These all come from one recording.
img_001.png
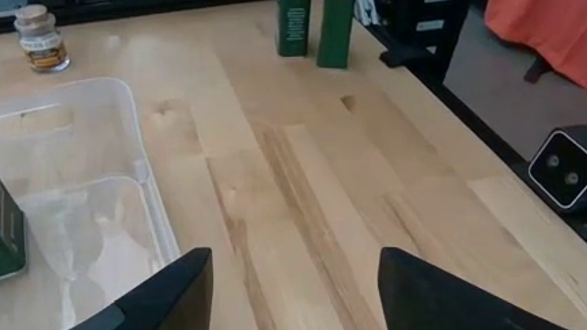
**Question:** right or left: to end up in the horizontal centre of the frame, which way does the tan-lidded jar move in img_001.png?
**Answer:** right

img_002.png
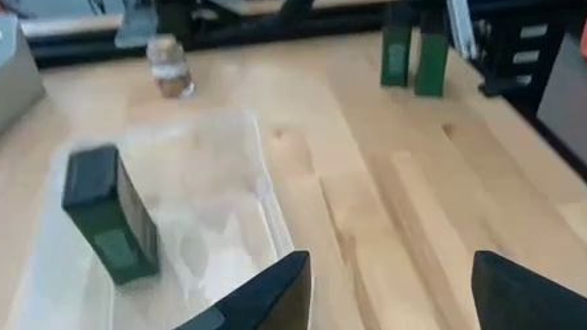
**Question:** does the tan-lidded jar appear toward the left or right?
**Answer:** left

